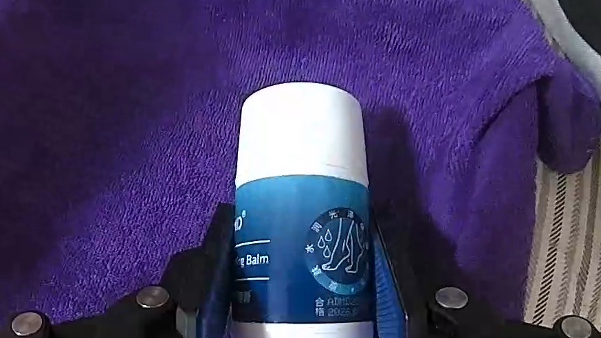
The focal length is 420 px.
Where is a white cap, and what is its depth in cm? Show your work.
Pixel: (294, 128)
Endpoints: (239, 135), (363, 133)
Size in pixels = sqrt((363 - 239)^2 + (135 - 133)^2) = 124 px
Physical size: about 3.3 cm
Distance = focal length * physical size / size in pixels = 420 * 3.3 / 124 = 11.2 cm
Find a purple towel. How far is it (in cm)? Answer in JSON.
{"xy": [92, 159], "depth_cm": 13.8}
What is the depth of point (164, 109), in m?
0.146
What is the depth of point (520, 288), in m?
0.088
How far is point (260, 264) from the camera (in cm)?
9.0
